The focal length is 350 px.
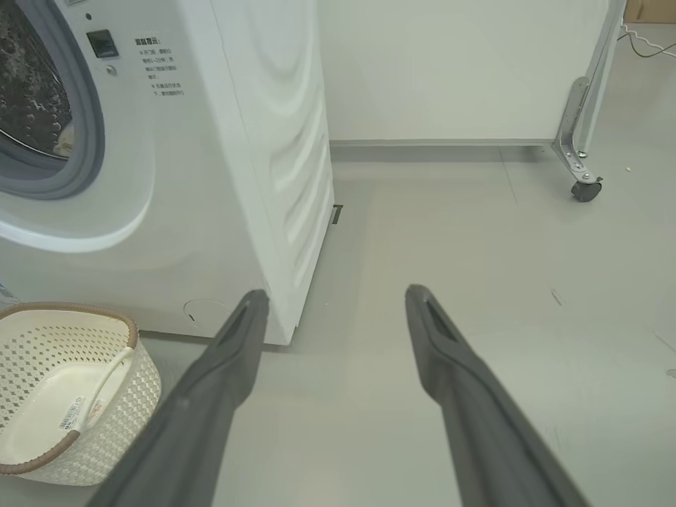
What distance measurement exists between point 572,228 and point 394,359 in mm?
521

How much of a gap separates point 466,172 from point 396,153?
217 mm

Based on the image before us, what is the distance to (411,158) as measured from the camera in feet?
3.357

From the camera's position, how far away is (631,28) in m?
1.724

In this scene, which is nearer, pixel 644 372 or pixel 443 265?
pixel 644 372

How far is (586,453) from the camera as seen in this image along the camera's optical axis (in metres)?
0.453

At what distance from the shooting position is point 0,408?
53.8 cm

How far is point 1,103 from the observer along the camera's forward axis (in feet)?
1.682

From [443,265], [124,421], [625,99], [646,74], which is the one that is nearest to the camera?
[124,421]

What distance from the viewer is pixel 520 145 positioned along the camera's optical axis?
0.937m

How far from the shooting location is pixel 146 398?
1.670 feet

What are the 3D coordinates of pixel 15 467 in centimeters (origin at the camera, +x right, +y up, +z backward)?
(-34.3, -22.8, -35.7)

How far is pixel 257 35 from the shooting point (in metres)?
0.383

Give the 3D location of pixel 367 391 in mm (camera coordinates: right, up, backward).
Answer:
(49, -217, -543)

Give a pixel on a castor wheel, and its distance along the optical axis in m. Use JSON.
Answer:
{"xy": [585, 191], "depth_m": 0.812}

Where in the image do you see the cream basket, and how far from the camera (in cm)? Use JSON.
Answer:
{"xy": [29, 394], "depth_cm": 57.7}

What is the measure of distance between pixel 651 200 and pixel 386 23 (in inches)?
29.54

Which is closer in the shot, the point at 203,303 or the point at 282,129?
the point at 282,129

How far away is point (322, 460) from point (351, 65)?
0.830 meters
